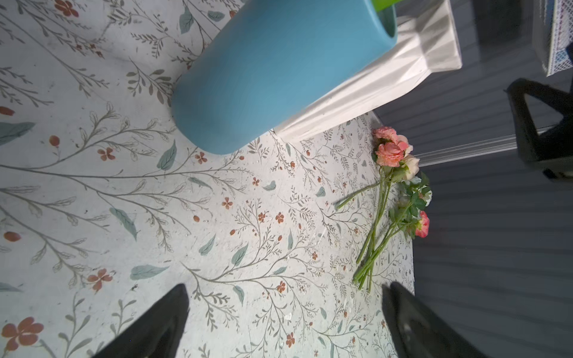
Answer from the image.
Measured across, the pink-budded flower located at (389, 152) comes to 7.3 cm.
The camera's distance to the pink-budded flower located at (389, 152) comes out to 58.3 cm.
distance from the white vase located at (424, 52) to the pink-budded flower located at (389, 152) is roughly 43.2 cm
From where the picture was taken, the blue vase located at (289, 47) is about 12.4 cm away.
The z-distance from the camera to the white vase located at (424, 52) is 18.7 cm.
